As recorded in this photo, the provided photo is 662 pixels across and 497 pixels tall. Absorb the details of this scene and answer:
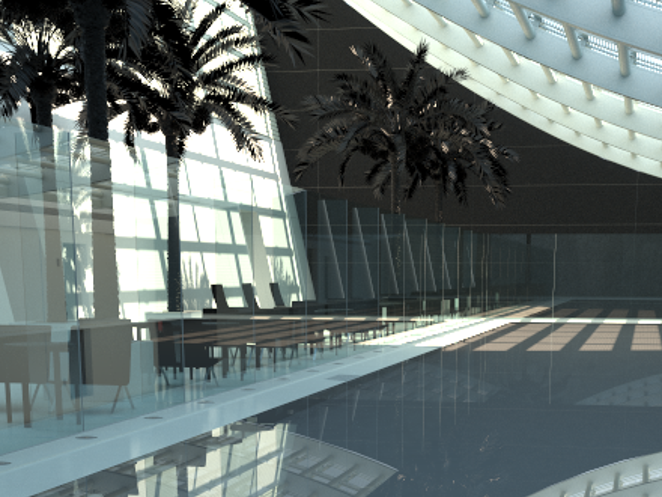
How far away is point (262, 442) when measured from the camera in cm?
1197

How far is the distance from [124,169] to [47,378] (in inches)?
108

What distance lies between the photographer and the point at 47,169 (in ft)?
39.1

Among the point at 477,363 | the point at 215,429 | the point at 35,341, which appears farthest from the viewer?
the point at 477,363

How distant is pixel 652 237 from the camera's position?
1684 inches

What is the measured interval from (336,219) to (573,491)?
542 inches

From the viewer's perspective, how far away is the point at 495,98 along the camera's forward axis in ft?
147

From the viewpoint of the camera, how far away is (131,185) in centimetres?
1381

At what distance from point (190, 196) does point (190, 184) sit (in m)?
0.13

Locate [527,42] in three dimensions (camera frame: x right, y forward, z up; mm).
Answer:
(3690, 26427, 3695)

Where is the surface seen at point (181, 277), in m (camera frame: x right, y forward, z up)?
(-1.67, 15.15, -0.33)

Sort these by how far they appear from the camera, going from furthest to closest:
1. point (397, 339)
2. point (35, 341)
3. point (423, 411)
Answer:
point (397, 339) > point (423, 411) > point (35, 341)

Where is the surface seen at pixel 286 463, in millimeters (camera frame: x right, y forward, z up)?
(-366, 10610, -1689)

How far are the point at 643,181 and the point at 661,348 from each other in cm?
1774

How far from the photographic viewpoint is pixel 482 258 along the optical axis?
140 ft

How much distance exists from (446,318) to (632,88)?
10.6m

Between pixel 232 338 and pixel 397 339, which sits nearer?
pixel 232 338

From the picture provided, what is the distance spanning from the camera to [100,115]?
15942mm

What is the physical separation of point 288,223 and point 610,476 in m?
10.4

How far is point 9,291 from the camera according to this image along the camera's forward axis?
36.4 feet

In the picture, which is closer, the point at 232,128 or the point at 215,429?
the point at 215,429

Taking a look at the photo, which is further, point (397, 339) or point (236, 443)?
point (397, 339)

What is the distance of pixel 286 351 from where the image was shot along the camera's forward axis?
19.5 m
